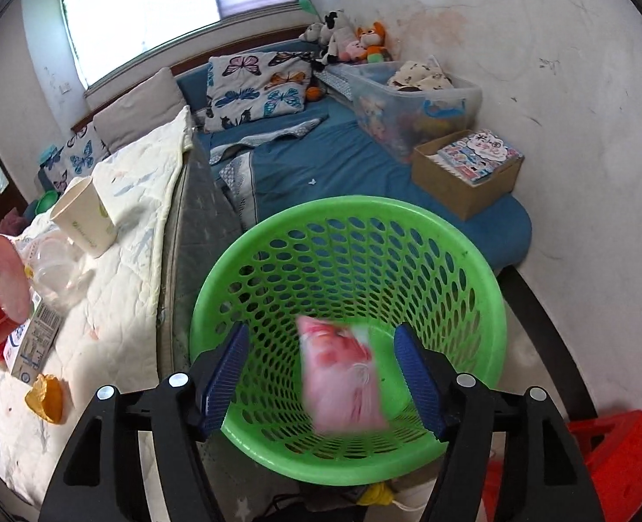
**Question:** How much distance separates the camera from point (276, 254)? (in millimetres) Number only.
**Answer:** 299

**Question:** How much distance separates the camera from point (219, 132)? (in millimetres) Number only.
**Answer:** 1212

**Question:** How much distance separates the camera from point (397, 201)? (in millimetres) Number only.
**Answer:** 270

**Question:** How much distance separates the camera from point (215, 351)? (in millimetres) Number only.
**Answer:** 91

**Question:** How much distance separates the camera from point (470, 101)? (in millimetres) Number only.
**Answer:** 600

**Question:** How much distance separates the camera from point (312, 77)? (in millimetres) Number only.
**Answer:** 1263

